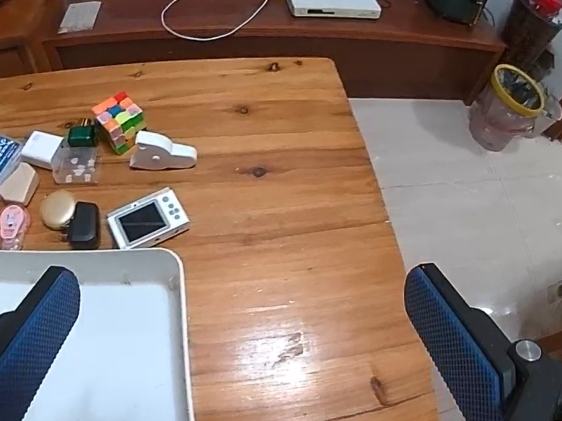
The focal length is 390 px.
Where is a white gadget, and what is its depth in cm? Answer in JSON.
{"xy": [154, 218], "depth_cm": 44.3}
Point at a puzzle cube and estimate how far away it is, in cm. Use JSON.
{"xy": [119, 115], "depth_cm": 49.4}
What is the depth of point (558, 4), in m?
1.07
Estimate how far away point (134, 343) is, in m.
0.38
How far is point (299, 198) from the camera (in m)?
0.50
